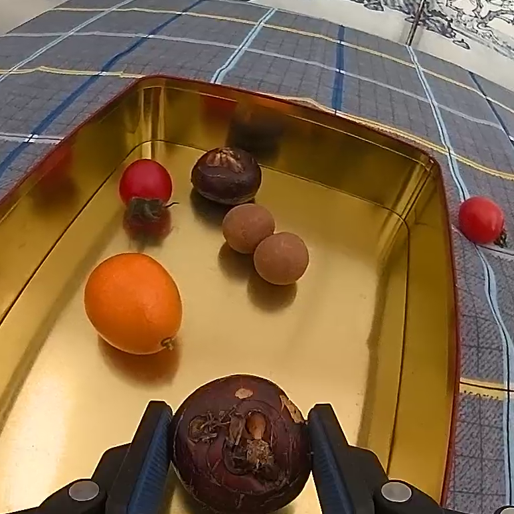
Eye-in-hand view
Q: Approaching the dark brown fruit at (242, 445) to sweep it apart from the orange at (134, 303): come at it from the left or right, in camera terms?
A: left
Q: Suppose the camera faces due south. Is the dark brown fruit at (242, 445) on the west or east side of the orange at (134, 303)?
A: west
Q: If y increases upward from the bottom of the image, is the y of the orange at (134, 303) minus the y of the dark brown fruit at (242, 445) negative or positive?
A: positive
